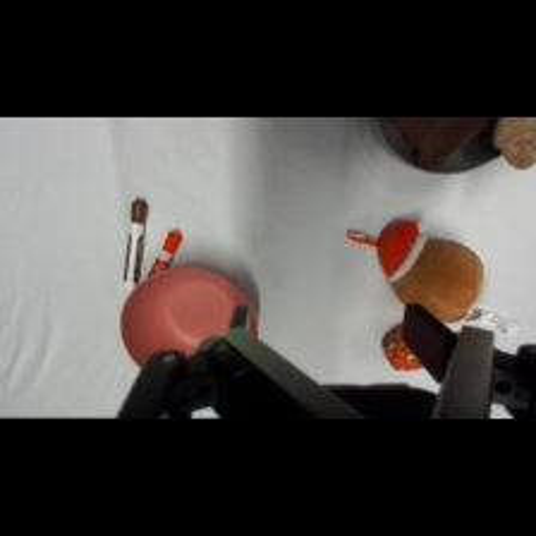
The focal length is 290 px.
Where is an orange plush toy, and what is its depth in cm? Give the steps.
Pixel: (446, 278)
Endpoints: (399, 295), (428, 237)
Apparent span = √((428 - 399)² + (295 - 237)²) = 65 px
Actual span ≈ 7.8 cm
Depth = focal length × actual span / apparent span = 290 × 7.8 / 65 = 34.8 cm
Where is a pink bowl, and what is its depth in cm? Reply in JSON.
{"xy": [175, 309], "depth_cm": 41.1}
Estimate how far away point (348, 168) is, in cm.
36.1
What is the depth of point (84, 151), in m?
0.353
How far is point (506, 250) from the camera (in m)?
0.395
